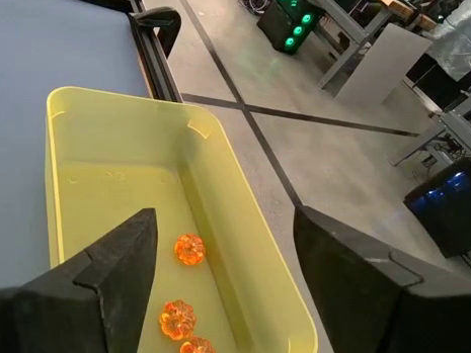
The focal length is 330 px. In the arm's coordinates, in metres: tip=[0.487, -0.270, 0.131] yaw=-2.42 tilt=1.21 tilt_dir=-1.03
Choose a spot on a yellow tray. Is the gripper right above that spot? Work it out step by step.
Yellow tray: at (239, 254)
Spot straight below the gripper: (112, 347)
Gap right in the image ≈ 0.070 m
Gap up in the image ≈ 0.060 m
Image right, in the arm's axes = (cos(yaw), sin(yaw)) = (cos(-2.42), sin(-2.42)) = (-0.751, -0.661)
Image up, in the arm's axes = (-sin(yaw), cos(yaw)) = (0.661, -0.751)
Move = gap right × image right + gap up × image up = 0.070 × (-0.751, -0.661) + 0.060 × (0.661, -0.751) = (-0.013, -0.091) m
New position = tip + move = (0.487, -0.270) + (-0.013, -0.091) = (0.474, -0.361) m
Length of the move = √((-0.013)² + (-0.091)²) = 0.092 m
Lined up (within 0.02 m)? 0.092 ≥ 0.02, so no
